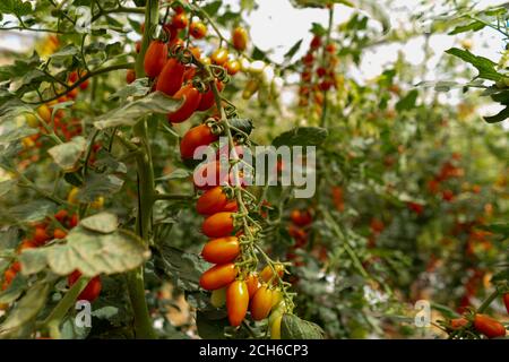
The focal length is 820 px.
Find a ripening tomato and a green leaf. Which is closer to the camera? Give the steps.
Ripening tomato: at (236, 302), depth ~ 74.9 cm
Green leaf: at (87, 253), depth ~ 64.1 cm
Comparison: 64.1 < 74.9
Closer: green leaf
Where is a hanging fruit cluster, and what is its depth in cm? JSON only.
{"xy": [318, 74], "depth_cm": 145.6}
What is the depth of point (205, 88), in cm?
80.8
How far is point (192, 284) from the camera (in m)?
0.878
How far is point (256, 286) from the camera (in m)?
0.765
